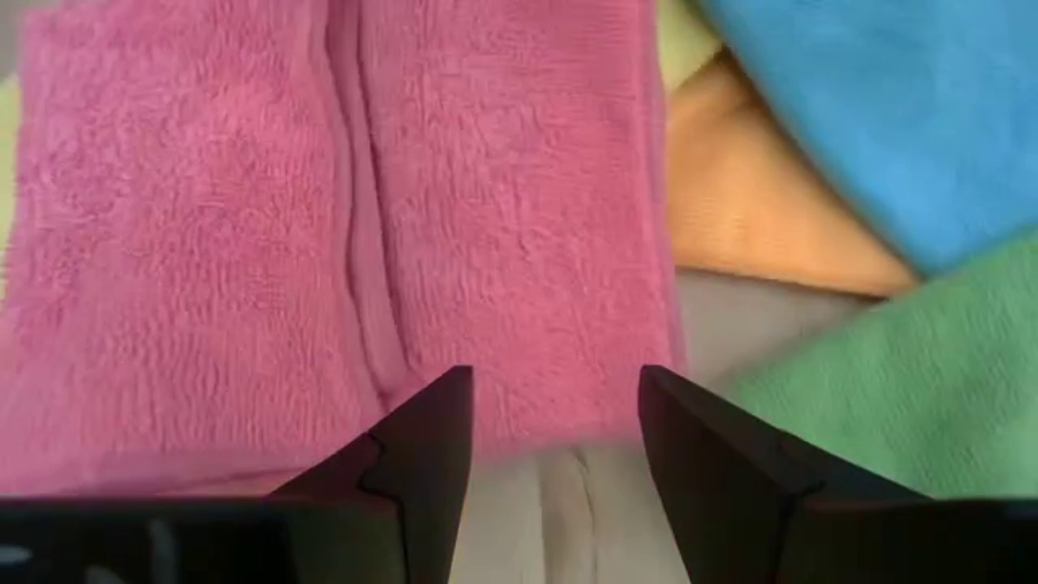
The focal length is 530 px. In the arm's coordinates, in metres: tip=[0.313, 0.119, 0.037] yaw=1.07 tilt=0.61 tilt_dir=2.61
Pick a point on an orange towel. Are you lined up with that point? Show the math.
Orange towel: at (763, 224)
Where the gripper would land if it went straight down: (553, 393)
Error right in the image: about 0.070 m
Error up in the image: about 0.054 m
Image right, in the arm's axes = (cos(yaw), sin(yaw)) = (cos(1.07), sin(1.07)) = (0.480, 0.877)
Image up, in the arm's axes = (-sin(yaw), cos(yaw)) = (-0.877, 0.480)
Move = error right * image right + error up * image up = 0.070 * (0.480, 0.877) + 0.054 * (-0.877, 0.480) = (-0.014, 0.087) m
New position = tip + move = (0.313, 0.119) + (-0.014, 0.087) = (0.299, 0.206) m
Length of the move = sqrt((-0.014)^2 + 0.087^2) = 0.088 m
Lined up (within 0.02 m)? 0.088 >= 0.02, so no
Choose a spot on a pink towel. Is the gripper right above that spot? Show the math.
Pink towel: at (341, 203)
Where the gripper would land if it went straight down: (553, 393)
Error right in the image: about -0.057 m
Error up in the image: about 0.050 m
Image right, in the arm's axes = (cos(yaw), sin(yaw)) = (cos(1.07), sin(1.07)) = (0.480, 0.877)
Image up, in the arm's axes = (-sin(yaw), cos(yaw)) = (-0.877, 0.480)
Move = error right * image right + error up * image up = -0.057 * (0.480, 0.877) + 0.050 * (-0.877, 0.480) = (-0.071, -0.026) m
New position = tip + move = (0.313, 0.119) + (-0.071, -0.026) = (0.242, 0.093) m
Length of the move = sqrt((-0.071)^2 + (-0.026)^2) = 0.076 m
Lined up (within 0.02 m)? 0.076 >= 0.02, so no
